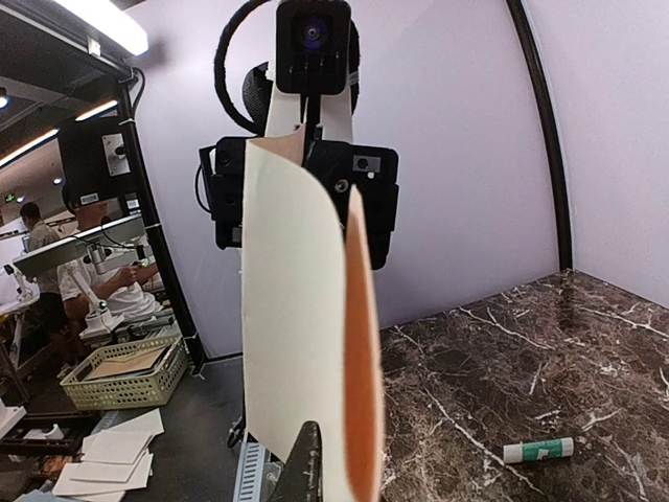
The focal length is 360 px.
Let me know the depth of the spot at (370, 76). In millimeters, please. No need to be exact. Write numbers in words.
Seven hundred thirty-seven millimetres.

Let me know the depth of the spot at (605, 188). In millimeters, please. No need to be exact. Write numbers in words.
Six hundred forty-two millimetres.

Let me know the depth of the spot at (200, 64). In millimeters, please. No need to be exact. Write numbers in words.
Seven hundred one millimetres.

